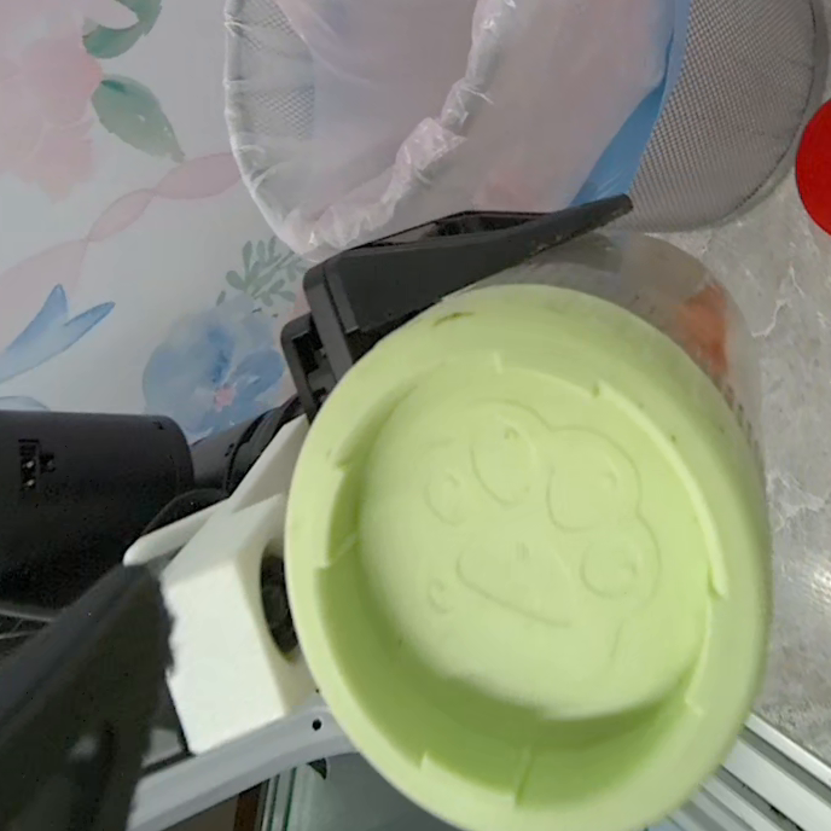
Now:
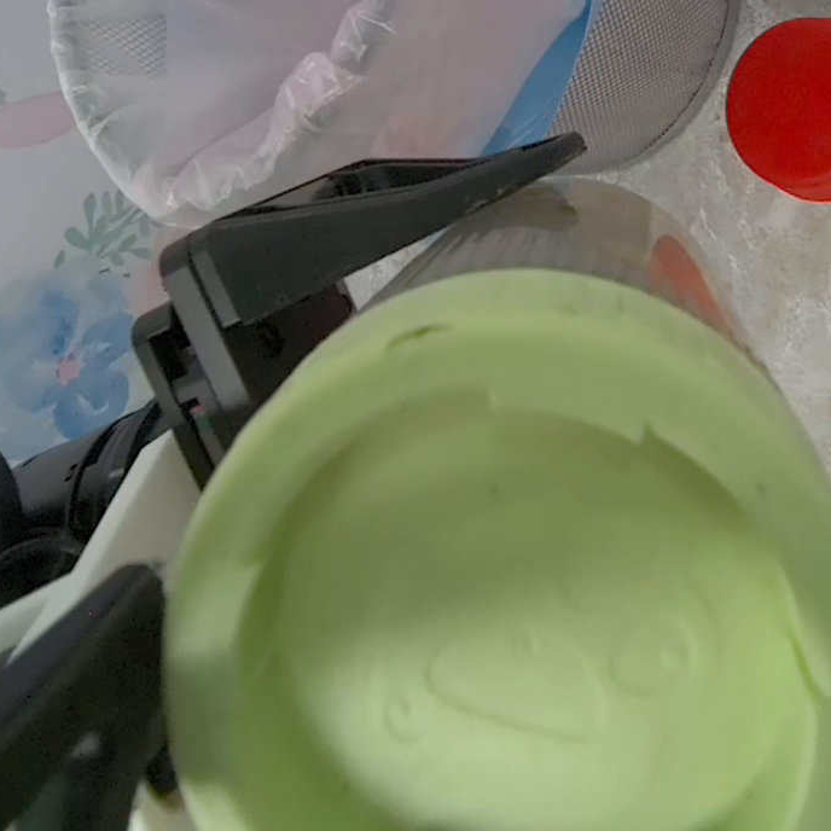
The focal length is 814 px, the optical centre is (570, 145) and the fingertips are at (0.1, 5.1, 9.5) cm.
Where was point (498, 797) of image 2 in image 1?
[502, 662]
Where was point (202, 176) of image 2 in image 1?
[337, 220]
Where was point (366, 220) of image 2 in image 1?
[454, 255]
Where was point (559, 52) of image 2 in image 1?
[640, 119]
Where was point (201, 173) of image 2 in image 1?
[336, 217]
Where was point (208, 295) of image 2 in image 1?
[337, 307]
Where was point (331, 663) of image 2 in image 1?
[393, 549]
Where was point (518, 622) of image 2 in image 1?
[519, 532]
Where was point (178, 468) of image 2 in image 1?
[304, 427]
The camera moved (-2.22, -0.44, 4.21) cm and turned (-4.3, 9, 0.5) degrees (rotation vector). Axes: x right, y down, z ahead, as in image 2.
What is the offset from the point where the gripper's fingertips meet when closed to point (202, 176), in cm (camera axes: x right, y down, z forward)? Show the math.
Match in image 1: (337, 220)
Lens distortion: small, but non-square pixels can throw off triangulation
Estimated depth ≈ 29.0 cm
Right of the camera = (x - centre x) * depth / focal length = (202 - 570) * 29.0 / 814 = -13.1 cm
Down from the camera = (y - centre y) * depth / focal length = (176 - 145) * 29.0 / 814 = 1.1 cm
Offset = (right, down, depth) - fingertips = (-13.1, 1.1, 29.0) - (0.1, 5.1, 9.5) = (-13.2, -4.0, 19.5) cm
Would closing now pinch that exact spot? no
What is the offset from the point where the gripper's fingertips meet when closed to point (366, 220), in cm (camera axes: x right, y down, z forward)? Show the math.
Match in image 1: (454, 255)
Lens distortion: small
Corrected for the turn = (454, 255) rotated by (4.3, -9, -0.5) degrees = (322, 198)
Parallax in x = 322 - 366 = -44 px
Pixels from centre = 322 - 570 = -248 px
Depth = (focal length * move right - pixels from centre * move ahead) / parallax = (814 * (-2.22) - (-248) * 4.21) / (-44) = (-1807.08 - (-1044.08)) / (-44) = -763 / (-44) = 17.3 cm
Right of the camera = (x - centre x) * depth / focal length = (366 - 570) * 17.3 / 814 = -4.3 cm
Down from the camera = (y - centre y) * depth / focal length = (220 - 145) * 17.3 / 814 = 1.6 cm
Offset = (right, down, depth) - fingertips = (-4.3, 1.6, 17.3) - (0.1, 5.1, 9.5) = (-4.4, -3.5, 7.8) cm
Would closing now pinch that exact spot? no
